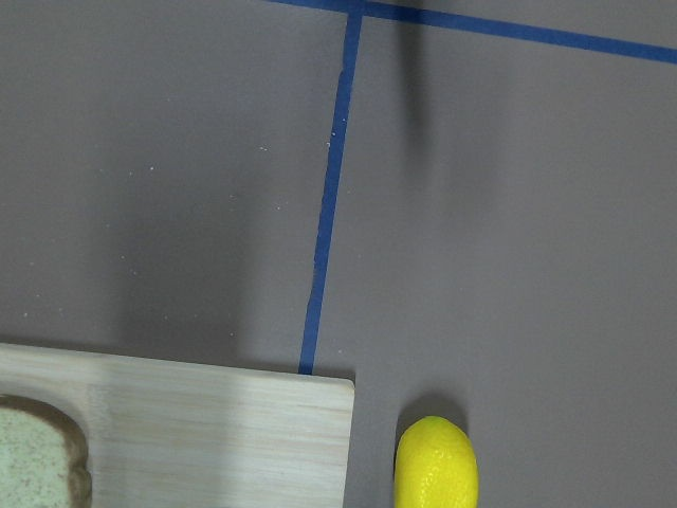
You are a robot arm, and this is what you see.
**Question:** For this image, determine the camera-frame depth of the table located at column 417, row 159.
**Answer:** 34.5 cm

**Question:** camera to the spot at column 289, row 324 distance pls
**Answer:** 34.9 cm

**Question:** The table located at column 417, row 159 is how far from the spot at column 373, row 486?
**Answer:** 23.8 cm

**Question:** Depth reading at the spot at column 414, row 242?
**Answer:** 34.8 cm

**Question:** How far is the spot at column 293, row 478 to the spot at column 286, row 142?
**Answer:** 23.6 cm

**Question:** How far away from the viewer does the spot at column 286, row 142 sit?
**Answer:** 34.2 cm

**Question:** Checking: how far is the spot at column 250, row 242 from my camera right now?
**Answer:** 34.5 cm

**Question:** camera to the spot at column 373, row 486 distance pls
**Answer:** 35.6 cm

